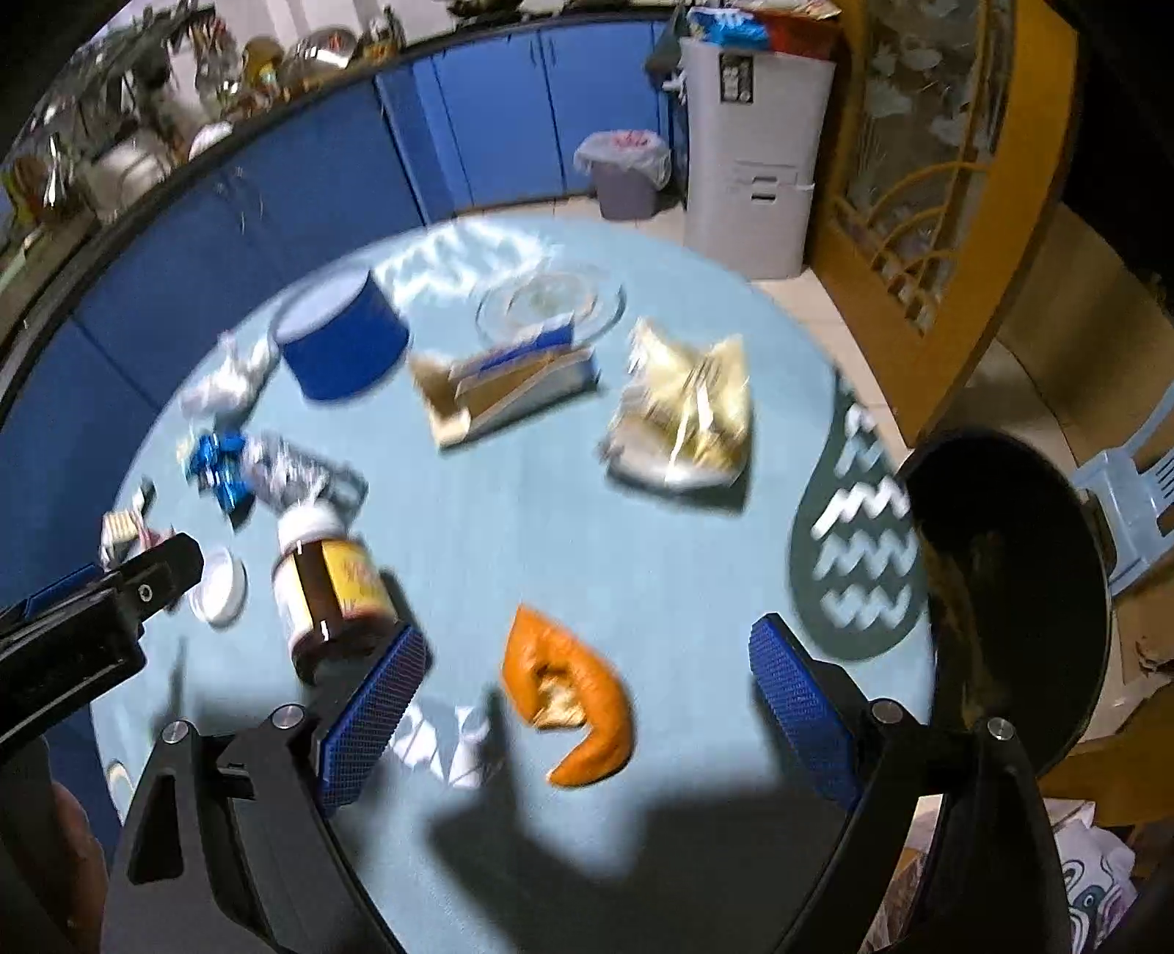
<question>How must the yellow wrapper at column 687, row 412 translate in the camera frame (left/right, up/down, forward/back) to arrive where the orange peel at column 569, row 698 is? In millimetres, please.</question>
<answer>left 43 / down 97 / back 27</answer>
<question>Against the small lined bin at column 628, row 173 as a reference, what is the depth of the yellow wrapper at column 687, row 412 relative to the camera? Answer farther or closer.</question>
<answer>closer</answer>
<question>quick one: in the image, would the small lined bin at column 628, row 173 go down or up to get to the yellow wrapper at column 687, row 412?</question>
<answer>down</answer>
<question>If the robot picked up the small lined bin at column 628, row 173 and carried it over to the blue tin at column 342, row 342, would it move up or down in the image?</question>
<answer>down</answer>
